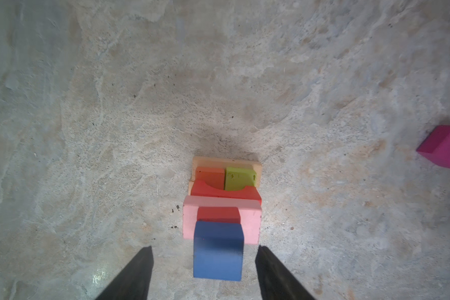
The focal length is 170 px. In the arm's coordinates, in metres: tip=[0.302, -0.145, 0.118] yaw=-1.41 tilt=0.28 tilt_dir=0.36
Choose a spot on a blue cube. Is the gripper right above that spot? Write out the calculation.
Blue cube: pixel (217, 238)
Spot straight below the gripper: (205, 250)
Offset right in the image ≈ 0.007 m
Offset up in the image ≈ 0.007 m
Image right, in the arm's axes = (cos(yaw), sin(yaw)) = (cos(-1.41), sin(-1.41)) = (0.160, -0.987)
Image up, in the arm's axes = (-sin(yaw), cos(yaw)) = (0.987, 0.160)
Move = offset right × image right + offset up × image up = 0.007 × (0.160, -0.987) + 0.007 × (0.987, 0.160) = (0.008, -0.006) m
New position = tip + move = (0.302, -0.145) + (0.008, -0.006) = (0.310, -0.151) m
Length of the move = √(0.008² + (-0.006)²) = 0.010 m
Lined up (within 0.02 m)? 0.010 < 0.02, so yes
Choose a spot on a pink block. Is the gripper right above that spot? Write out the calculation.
Pink block: pixel (249, 206)
Spot straight below the gripper: (205, 250)
Offset right in the image ≈ 0.031 m
Offset up in the image ≈ 0.010 m
Image right, in the arm's axes = (cos(yaw), sin(yaw)) = (cos(-1.41), sin(-1.41)) = (0.160, -0.987)
Image up, in the arm's axes = (-sin(yaw), cos(yaw)) = (0.987, 0.160)
Move = offset right × image right + offset up × image up = 0.031 × (0.160, -0.987) + 0.010 × (0.987, 0.160) = (0.015, -0.029) m
New position = tip + move = (0.302, -0.145) + (0.015, -0.029) = (0.317, -0.174) m
Length of the move = √(0.015² + (-0.029)²) = 0.033 m
Lined up (within 0.02 m)? 0.033 ≥ 0.02, so no
